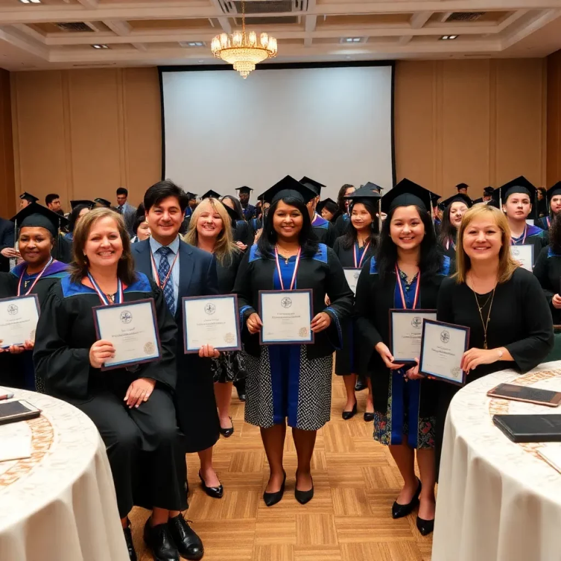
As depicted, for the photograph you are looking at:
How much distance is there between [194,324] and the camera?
3219mm

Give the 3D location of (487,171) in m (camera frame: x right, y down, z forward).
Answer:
(4.87, -2.57, 14.41)

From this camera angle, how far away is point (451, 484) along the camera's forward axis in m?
2.18

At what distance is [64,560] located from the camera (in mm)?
1674

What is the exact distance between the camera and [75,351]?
2.73 meters

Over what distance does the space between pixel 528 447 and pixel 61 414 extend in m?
1.60

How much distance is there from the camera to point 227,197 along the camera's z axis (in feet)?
21.4

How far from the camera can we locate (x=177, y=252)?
3422 millimetres

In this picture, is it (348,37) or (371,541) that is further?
(348,37)

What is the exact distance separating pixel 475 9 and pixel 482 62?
448 cm

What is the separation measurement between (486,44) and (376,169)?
3464 millimetres

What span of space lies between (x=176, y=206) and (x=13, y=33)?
10.1m

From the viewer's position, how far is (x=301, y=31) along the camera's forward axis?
11.8m

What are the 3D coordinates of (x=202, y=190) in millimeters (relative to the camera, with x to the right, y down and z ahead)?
(-1869, -2157, 14664)

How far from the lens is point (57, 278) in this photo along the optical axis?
3551 millimetres

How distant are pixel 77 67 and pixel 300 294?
42.2 feet

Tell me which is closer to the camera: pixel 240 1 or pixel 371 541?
pixel 371 541

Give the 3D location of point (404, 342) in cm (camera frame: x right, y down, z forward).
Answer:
(63, 32, 312)

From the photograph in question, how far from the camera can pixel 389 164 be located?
46.8 ft

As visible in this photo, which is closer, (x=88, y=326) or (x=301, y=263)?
(x=88, y=326)

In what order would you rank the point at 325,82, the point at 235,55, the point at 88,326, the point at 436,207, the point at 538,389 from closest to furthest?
the point at 538,389, the point at 88,326, the point at 436,207, the point at 235,55, the point at 325,82

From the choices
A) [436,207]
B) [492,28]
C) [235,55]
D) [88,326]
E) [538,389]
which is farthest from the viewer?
[492,28]

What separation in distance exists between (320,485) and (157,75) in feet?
41.3
